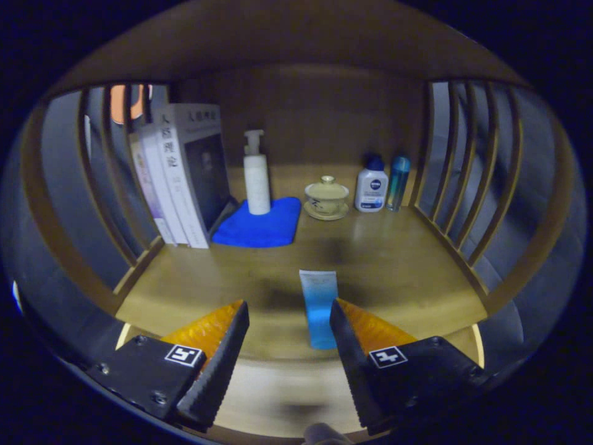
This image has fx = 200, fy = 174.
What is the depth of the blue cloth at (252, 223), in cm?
34.4
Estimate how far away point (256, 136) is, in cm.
31.5
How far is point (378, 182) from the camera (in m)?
0.351
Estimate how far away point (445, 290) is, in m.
0.195
